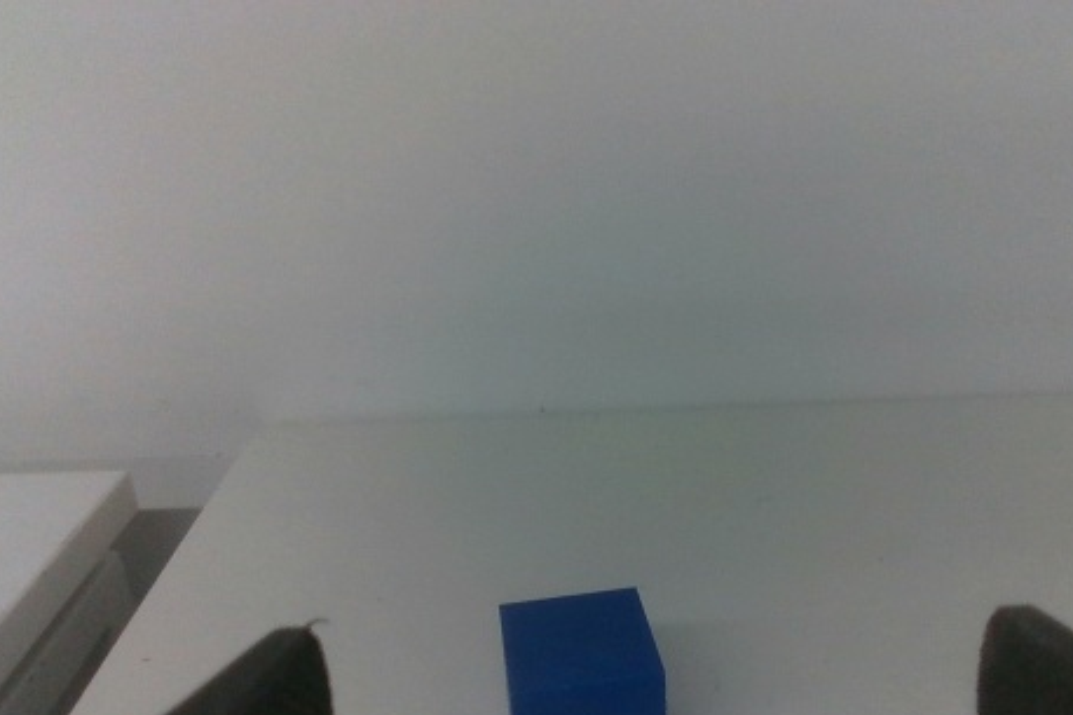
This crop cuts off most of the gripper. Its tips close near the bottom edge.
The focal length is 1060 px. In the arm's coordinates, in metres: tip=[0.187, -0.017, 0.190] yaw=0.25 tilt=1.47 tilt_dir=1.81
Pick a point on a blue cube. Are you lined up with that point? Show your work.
Blue cube: at (582, 699)
Where the gripper would land if it went straight down: below the image
Offset right in the image ≈ -0.013 m
Offset up in the image ≈ 0.162 m
Image right, in the arm's axes = (cos(yaw), sin(yaw)) = (cos(0.25), sin(0.25)) = (0.969, 0.247)
Image up, in the arm's axes = (-sin(yaw), cos(yaw)) = (-0.247, 0.969)
Move = offset right × image right + offset up × image up = -0.013 × (0.969, 0.247) + 0.162 × (-0.247, 0.969) = (-0.053, 0.154) m
New position = tip + move = (0.187, -0.017) + (-0.053, 0.154) = (0.134, 0.137) m
Length of the move = √((-0.053)² + 0.154²) = 0.163 m
Lined up (within 0.02 m)? 0.163 ≥ 0.02, so no
